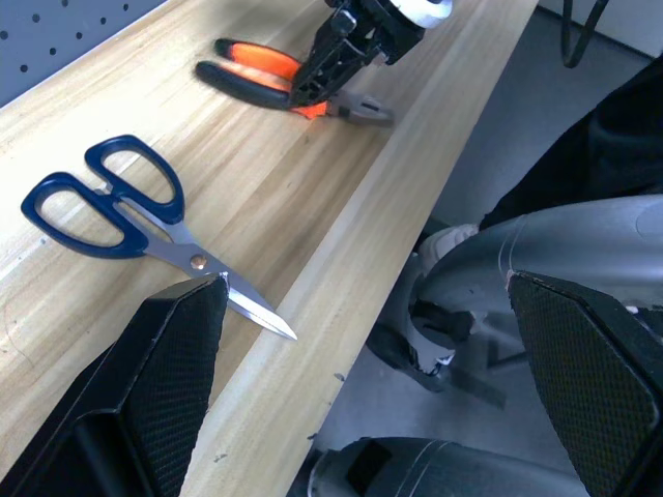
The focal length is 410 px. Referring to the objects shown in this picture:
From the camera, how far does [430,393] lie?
2.831 ft

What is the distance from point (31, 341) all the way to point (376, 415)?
0.73m

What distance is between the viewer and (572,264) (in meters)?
0.34

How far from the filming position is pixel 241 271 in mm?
246

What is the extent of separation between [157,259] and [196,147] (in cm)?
9.0

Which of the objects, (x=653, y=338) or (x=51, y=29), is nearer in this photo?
(x=653, y=338)

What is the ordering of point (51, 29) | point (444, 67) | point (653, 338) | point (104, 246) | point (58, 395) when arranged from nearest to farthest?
point (653, 338) → point (58, 395) → point (104, 246) → point (51, 29) → point (444, 67)

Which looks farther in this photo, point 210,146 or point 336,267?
point 210,146

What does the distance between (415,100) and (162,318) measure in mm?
320

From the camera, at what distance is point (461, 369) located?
35.39 inches

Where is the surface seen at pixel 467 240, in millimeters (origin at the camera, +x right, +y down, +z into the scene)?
(161, -11, 470)

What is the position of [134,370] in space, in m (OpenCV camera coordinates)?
(-0.030, 0.018, 0.061)

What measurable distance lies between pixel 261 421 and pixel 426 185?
7.68 inches

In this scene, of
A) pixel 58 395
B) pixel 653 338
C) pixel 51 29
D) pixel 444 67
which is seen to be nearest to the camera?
pixel 653 338

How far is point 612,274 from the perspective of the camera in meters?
0.31

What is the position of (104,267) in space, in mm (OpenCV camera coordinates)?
(-129, 10, 233)

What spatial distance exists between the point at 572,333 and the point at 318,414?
0.17 metres

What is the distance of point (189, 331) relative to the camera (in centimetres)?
7.8

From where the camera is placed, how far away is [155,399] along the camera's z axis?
65 millimetres

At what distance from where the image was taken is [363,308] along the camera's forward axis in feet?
0.81

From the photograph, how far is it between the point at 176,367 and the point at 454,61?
1.281 feet

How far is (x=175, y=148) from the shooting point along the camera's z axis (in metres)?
0.28

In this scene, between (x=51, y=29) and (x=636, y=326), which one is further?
(x=51, y=29)
